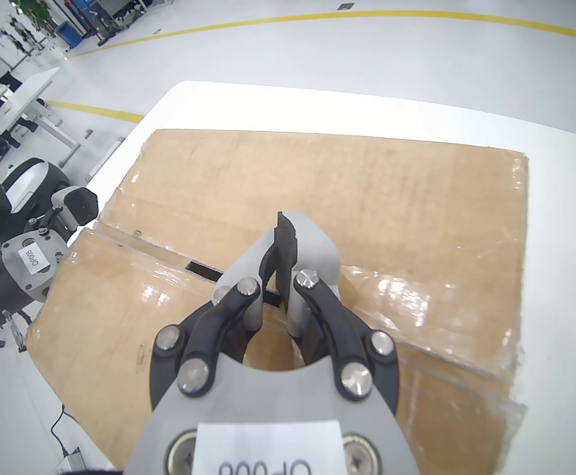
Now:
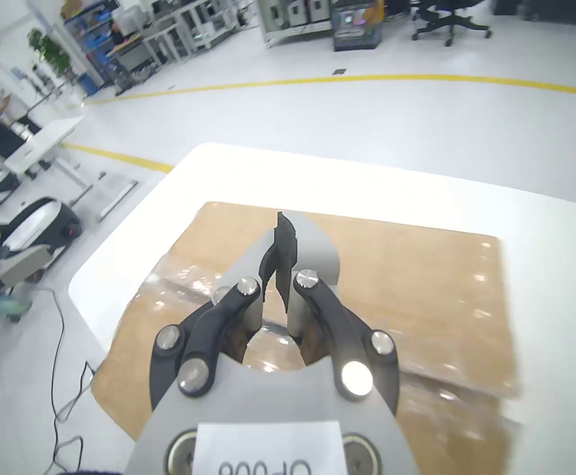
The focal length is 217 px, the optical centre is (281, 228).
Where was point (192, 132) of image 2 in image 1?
[180, 81]
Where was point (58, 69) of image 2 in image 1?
[37, 20]
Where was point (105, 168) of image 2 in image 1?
[91, 125]
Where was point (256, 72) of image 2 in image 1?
[251, 9]
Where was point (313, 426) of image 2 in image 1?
on the gripper
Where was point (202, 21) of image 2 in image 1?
out of view
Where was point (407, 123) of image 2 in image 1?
[418, 67]
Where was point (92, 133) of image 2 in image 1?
[76, 88]
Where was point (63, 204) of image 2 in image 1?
[51, 165]
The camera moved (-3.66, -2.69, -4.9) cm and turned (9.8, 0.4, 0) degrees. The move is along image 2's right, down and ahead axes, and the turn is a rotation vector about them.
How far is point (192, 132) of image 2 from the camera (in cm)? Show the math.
Match in image 1: (180, 81)
Lens distortion: too large to triangulate
Estimated depth ≈ 215.9 cm
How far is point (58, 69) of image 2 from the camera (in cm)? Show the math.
Match in image 1: (37, 20)
Lens distortion: too large to triangulate
Estimated depth ≈ 415.7 cm
